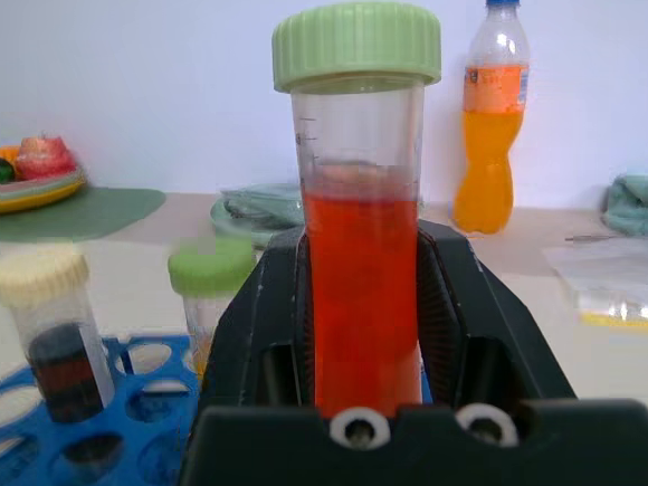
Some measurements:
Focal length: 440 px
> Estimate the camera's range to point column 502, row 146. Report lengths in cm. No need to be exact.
Looks like 45cm.
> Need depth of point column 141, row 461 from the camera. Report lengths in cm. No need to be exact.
17cm, roughly.
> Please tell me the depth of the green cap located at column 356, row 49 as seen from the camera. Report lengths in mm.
Looks like 69mm.
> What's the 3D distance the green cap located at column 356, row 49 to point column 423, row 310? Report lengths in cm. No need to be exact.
Best guess: 5cm.
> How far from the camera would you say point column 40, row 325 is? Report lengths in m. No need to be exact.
I'd estimate 0.16m.
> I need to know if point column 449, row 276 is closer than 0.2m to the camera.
Yes.
